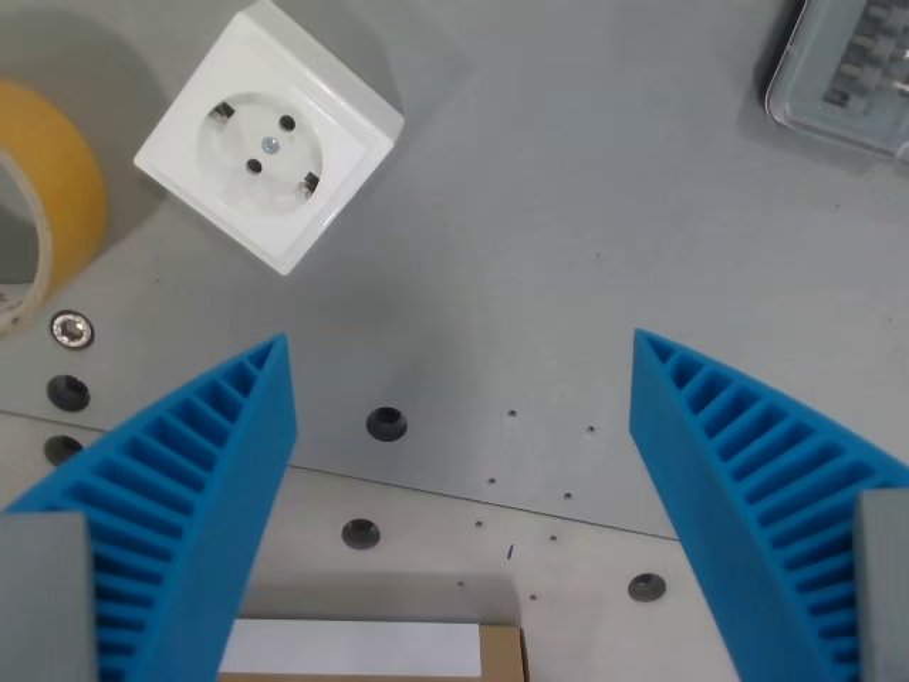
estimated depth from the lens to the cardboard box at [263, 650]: 40.5 cm
